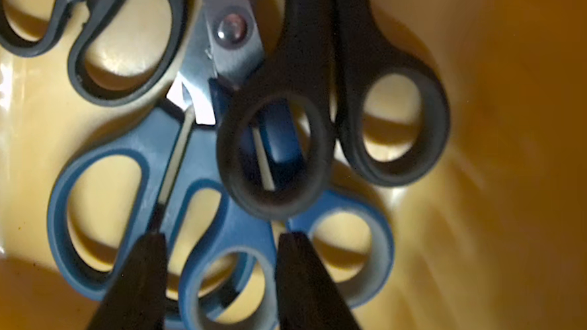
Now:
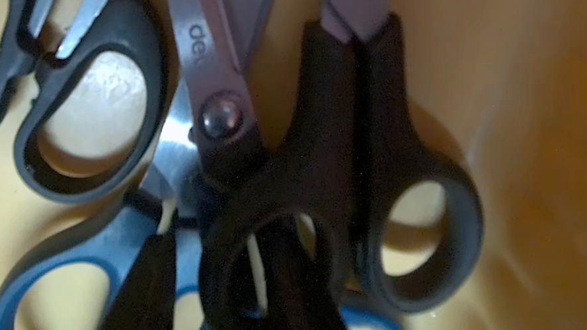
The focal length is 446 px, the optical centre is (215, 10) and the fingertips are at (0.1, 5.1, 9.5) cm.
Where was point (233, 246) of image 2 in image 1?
[238, 124]
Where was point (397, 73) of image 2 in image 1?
out of view
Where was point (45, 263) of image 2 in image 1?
[92, 153]
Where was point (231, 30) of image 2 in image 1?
out of view
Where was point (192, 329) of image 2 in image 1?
[209, 214]
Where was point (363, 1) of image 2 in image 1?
out of view
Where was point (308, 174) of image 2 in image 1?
[294, 67]
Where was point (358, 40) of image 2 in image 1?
out of view
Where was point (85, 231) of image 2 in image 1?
[123, 129]
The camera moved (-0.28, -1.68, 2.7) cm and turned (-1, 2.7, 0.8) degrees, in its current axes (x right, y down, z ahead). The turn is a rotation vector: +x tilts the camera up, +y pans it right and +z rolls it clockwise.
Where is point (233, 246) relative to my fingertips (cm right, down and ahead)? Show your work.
Same point in image 1: (238, 124)
Lens distortion: small
Without the rotation = (238, 124) rotated by (1, -2.7, -0.8) degrees = (218, 115)
Parallax in y = 115 − 246 = -131 px
Pixels from centre = 115 − 10 = 105 px
Depth = (focal length × move down − pixels from centre × move ahead) / parallax = (446 × (-1.68) − 105 × 2.7) / (-131) = (-749.28 − 283.5) / (-131) = -1032.78 / (-131) = 7.9 cm
Right of the camera ≈ 0.3 cm
Down from the camera ≈ 3.9 cm
Offset = (right, down, depth) − fingertips = (0.3, 3.9, 7.9) − (0.1, 5.1, 9.5) = (0.2, -1.2, -1.6) cm
If I closed now, would that point be between the fingertips? maybe
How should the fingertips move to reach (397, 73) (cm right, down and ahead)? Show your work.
Same point in image 1: out of view, so can't triangulate
Estimated depth ≈ 8.7 cm
Right of the camera = (x − centre x) × depth / focal length = (397 − 215) × 8.7 / 446 = 3.6 cm
Down from the camera = (y − centre y) × depth / focal length = (73 − 10) × 8.7 / 446 = 1.2 cm
Offset = (right, down, depth) − fingertips = (3.6, 1.2, 8.7) − (0.1, 5.1, 9.5) = (3.5, -3.9, -0.8) cm
If I closed now, would that point be between the fingertips? no
